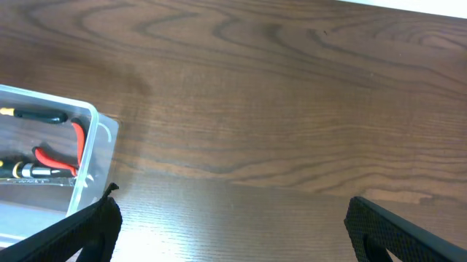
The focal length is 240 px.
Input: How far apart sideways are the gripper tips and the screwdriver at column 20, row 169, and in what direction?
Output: Left 31.7 centimeters.
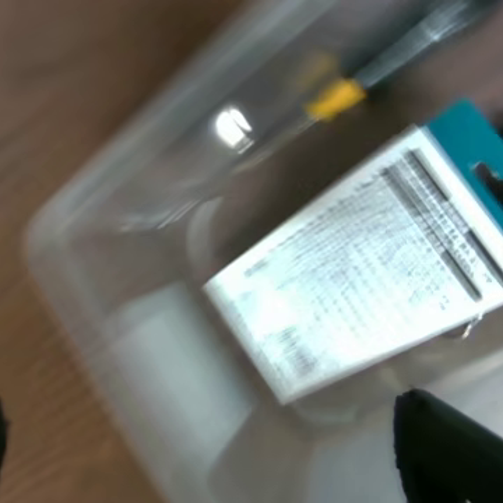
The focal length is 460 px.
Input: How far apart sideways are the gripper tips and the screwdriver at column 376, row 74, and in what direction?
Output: Right 8.3 centimeters.
